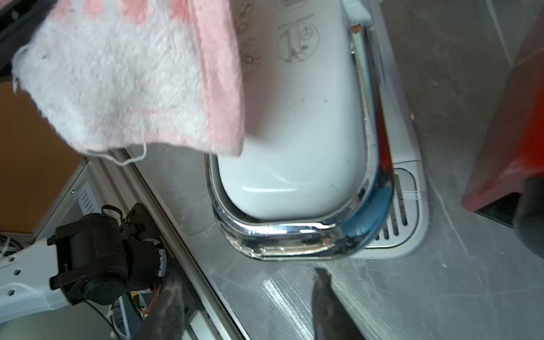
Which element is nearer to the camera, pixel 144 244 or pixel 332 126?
pixel 332 126

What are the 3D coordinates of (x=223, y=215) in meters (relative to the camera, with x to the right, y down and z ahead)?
(-0.026, 0.021, 0.158)

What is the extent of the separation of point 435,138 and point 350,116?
0.792 feet

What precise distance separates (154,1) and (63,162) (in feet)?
2.096

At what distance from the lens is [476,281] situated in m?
0.298

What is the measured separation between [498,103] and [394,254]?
0.176 meters

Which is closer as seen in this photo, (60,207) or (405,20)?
(405,20)

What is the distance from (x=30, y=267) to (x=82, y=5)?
32.3 cm

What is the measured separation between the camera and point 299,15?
15.2 centimetres

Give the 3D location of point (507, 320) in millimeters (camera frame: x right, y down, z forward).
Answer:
(193, 113, 285)

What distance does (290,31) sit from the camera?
152mm

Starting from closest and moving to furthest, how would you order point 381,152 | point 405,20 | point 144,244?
1. point 381,152
2. point 405,20
3. point 144,244

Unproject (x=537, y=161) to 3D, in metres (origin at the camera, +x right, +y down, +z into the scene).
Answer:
(0.123, -0.005, 0.152)

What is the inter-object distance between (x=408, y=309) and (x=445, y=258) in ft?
0.187

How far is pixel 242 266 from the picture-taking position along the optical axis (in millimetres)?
403

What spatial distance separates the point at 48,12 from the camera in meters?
0.112

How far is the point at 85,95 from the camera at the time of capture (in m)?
0.121

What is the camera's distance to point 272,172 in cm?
14.8

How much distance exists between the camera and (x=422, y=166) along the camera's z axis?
336mm

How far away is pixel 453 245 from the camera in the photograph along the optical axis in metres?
0.310

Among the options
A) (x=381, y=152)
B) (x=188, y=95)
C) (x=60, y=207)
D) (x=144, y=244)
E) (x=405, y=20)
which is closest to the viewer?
(x=188, y=95)

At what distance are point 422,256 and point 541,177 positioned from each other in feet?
0.600

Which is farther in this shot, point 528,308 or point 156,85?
point 528,308
